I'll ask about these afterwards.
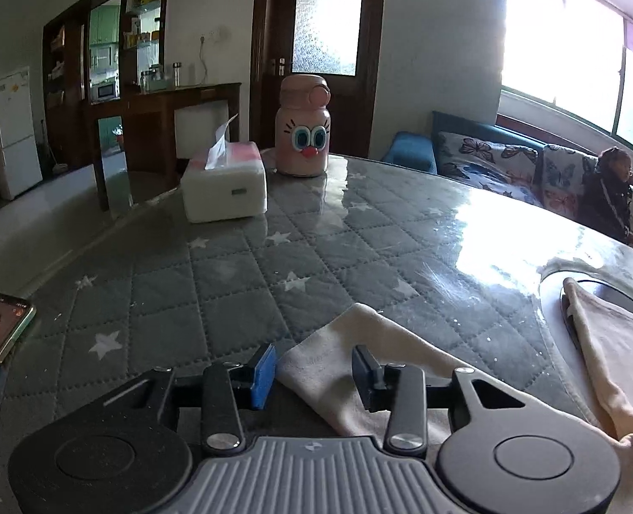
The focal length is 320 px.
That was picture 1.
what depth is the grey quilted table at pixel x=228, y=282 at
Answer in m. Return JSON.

{"answer_m": 0.229}

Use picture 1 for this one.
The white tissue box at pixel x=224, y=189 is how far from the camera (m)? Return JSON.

{"answer_m": 0.292}

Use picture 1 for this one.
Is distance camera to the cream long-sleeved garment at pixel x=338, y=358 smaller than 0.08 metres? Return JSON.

{"answer": false}

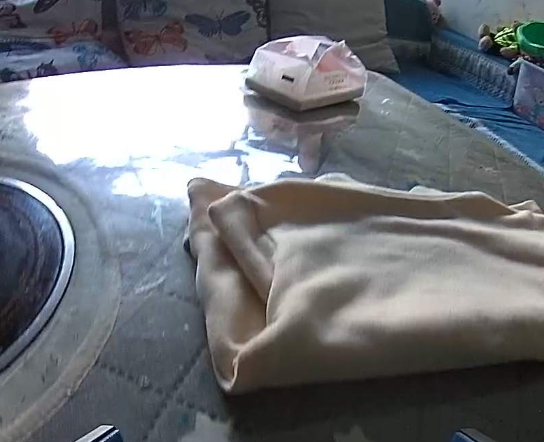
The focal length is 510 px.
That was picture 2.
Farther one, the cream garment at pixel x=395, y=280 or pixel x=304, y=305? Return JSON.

{"answer": "cream garment at pixel x=395, y=280"}

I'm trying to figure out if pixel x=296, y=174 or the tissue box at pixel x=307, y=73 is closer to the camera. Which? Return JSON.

{"answer": "pixel x=296, y=174"}

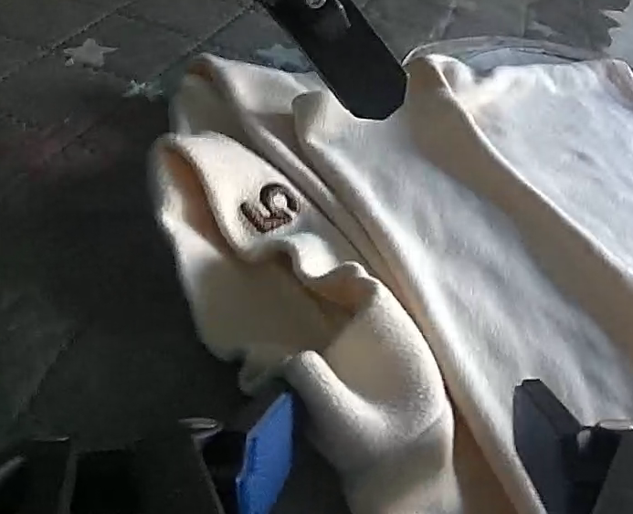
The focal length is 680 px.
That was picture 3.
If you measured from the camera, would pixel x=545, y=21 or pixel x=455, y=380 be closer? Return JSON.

{"answer": "pixel x=455, y=380"}

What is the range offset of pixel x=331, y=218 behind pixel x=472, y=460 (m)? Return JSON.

{"answer_m": 0.055}

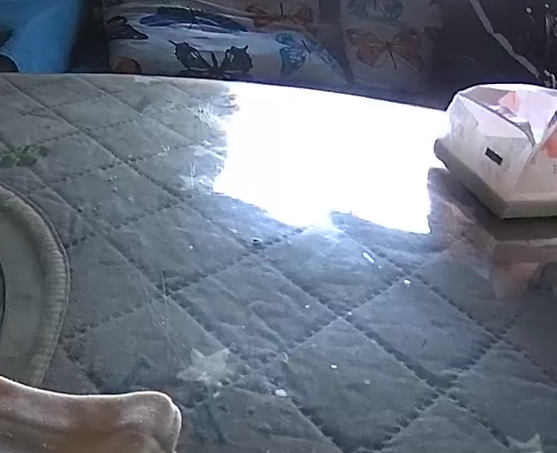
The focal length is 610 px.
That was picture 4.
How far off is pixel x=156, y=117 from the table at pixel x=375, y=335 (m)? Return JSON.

{"answer_m": 0.240}

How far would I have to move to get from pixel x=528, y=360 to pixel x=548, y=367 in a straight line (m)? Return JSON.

{"answer_m": 0.010}

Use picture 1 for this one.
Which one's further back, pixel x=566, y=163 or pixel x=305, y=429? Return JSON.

{"answer": "pixel x=566, y=163"}

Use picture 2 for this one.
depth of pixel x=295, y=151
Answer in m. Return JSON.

{"answer_m": 0.416}

